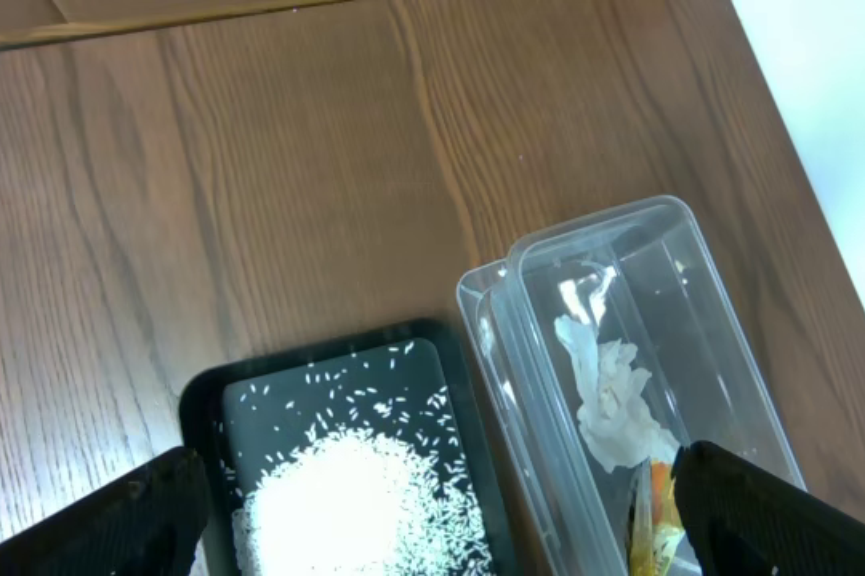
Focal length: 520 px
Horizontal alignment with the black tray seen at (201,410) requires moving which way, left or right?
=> Left.
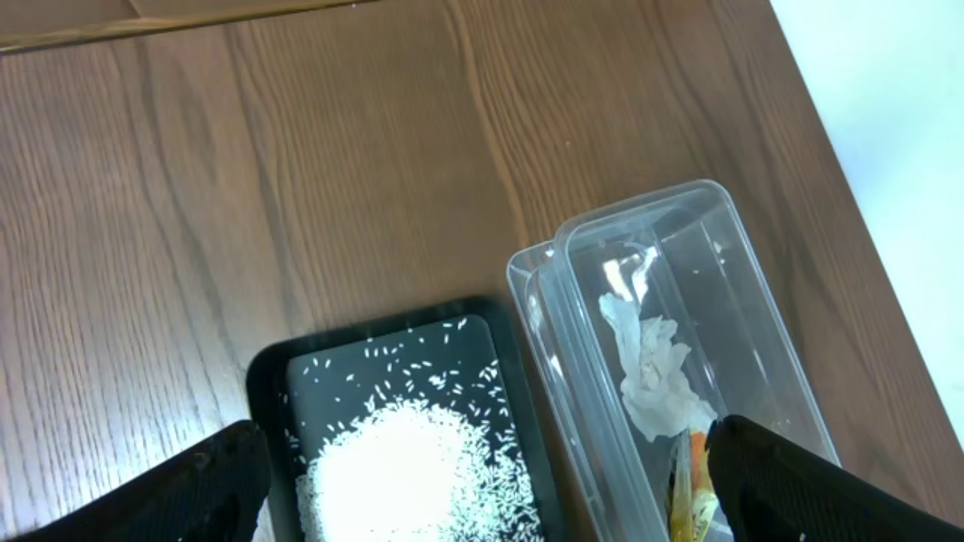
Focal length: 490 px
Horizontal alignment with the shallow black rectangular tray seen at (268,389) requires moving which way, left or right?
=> Left.
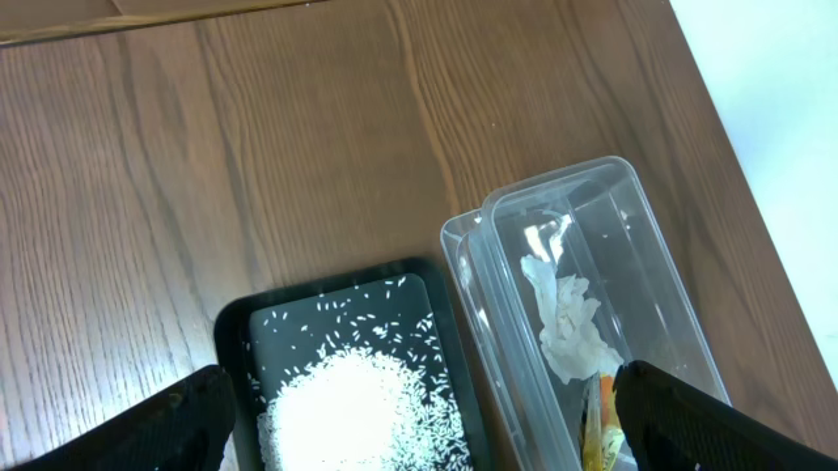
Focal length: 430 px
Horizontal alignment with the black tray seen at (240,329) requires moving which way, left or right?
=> Left.
